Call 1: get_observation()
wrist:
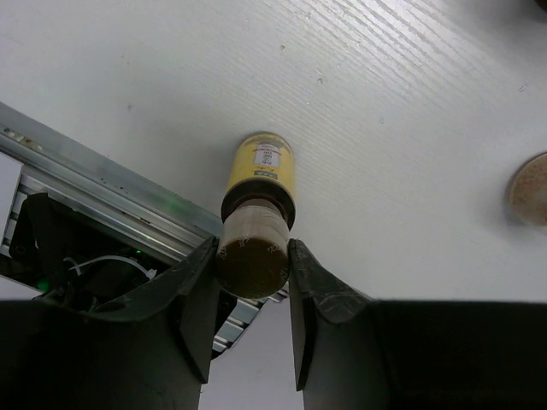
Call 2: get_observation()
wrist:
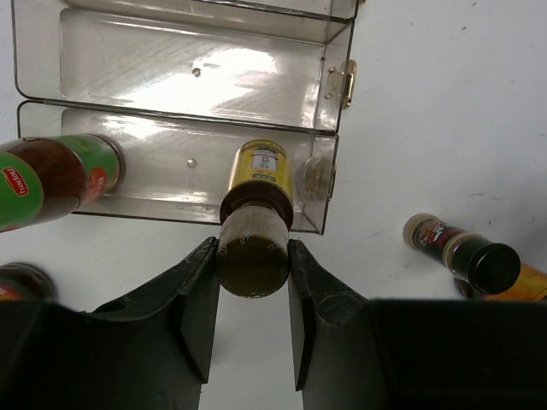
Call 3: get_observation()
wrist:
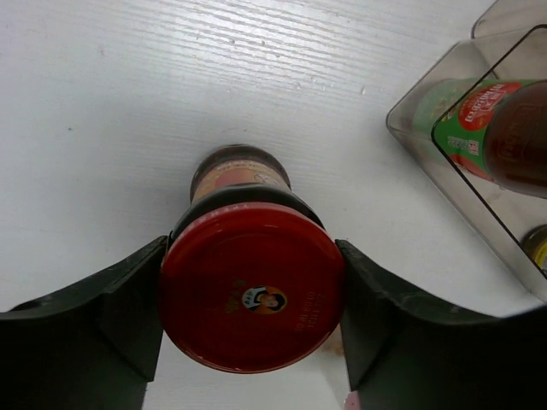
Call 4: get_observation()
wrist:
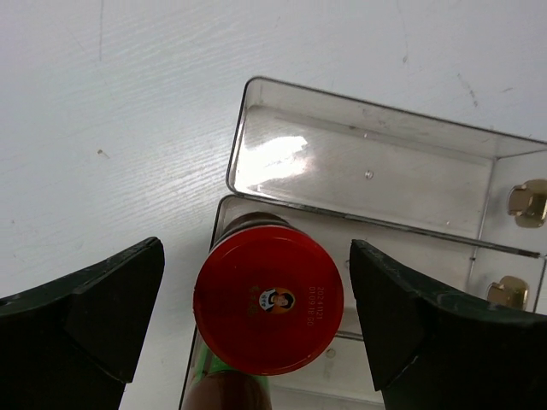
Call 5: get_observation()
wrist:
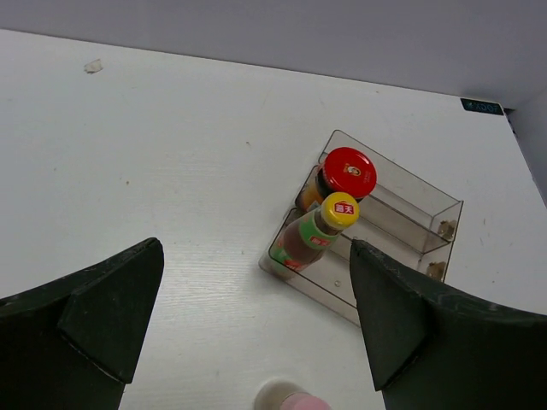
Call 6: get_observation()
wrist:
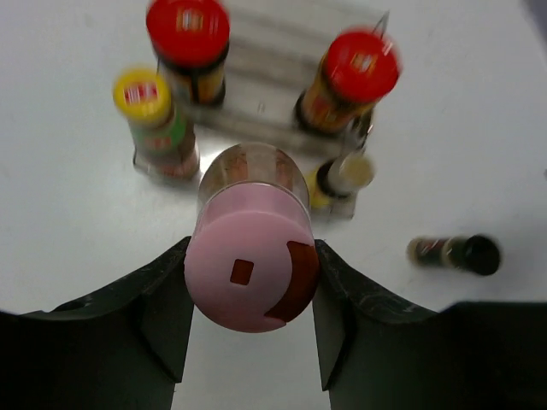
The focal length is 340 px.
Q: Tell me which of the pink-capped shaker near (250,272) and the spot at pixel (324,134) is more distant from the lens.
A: the spot at pixel (324,134)
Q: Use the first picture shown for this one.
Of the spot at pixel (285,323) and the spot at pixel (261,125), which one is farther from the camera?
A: the spot at pixel (285,323)
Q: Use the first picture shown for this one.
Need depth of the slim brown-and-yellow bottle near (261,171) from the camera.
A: 174 mm
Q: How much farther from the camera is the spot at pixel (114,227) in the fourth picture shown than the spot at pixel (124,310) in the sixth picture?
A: 197 mm
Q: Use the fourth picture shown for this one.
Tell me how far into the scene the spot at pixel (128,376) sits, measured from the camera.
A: 115 mm
